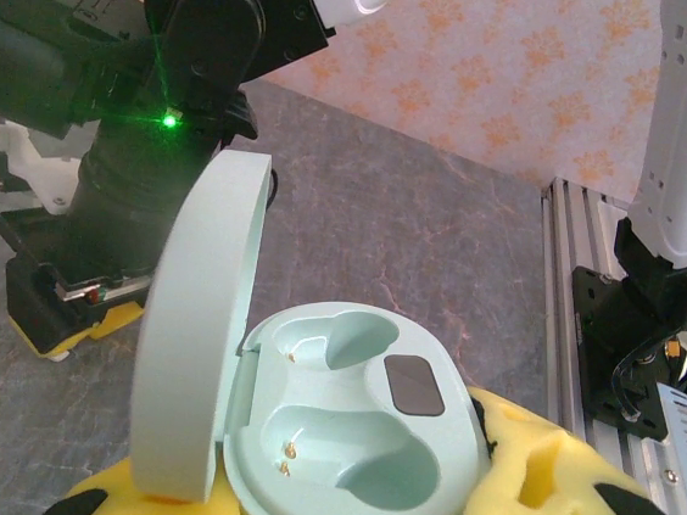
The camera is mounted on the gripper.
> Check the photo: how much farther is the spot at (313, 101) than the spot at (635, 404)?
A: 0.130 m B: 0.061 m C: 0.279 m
C
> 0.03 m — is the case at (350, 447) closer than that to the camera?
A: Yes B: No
B
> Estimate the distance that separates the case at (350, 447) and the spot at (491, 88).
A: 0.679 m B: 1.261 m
A
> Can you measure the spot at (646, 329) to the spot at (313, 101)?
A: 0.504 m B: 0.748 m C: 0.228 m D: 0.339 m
A
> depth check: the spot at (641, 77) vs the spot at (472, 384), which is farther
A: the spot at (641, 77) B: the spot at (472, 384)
A
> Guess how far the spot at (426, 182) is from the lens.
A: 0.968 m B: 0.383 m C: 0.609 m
C
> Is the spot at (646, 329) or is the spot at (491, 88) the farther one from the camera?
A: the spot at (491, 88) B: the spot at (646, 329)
A
